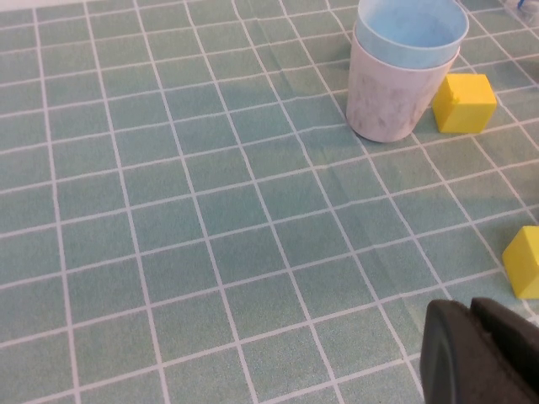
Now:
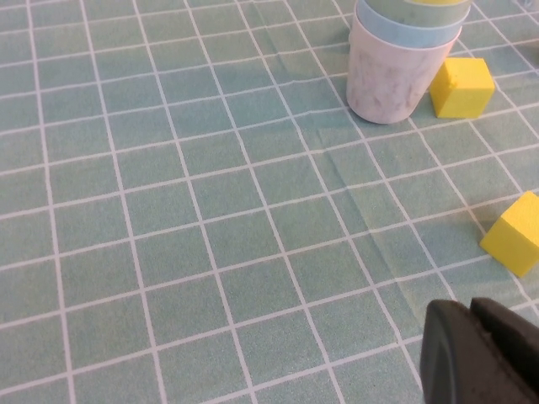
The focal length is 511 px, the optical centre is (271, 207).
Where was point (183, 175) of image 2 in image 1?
[188, 191]
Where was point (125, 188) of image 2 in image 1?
[131, 204]
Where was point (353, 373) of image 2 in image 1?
[358, 389]
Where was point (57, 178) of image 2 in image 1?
[65, 194]
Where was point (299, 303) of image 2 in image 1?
[304, 319]
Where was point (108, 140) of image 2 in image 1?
[114, 156]
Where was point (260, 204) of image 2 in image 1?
[265, 220]
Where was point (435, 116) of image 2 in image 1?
[438, 131]
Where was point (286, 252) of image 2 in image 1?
[291, 268]
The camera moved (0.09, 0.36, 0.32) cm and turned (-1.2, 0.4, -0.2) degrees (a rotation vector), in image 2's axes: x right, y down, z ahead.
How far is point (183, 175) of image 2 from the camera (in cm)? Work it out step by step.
Match in image 1: (188, 191)
Lens distortion: small
With the camera's turn undone = (188, 191) rotated by (1.2, -0.4, 0.2) degrees = (184, 180)
Disparity in y = 180 - 175 = 5 px, too small to triangulate
Depth ≈ 37.9 cm
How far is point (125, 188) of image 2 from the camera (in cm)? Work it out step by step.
Match in image 1: (131, 204)
Lens distortion: small
With the camera's turn undone = (131, 204) rotated by (1.2, -0.4, 0.2) degrees = (127, 193)
Disparity in y = 193 - 188 = 5 px, too small to triangulate
Depth ≈ 37.0 cm
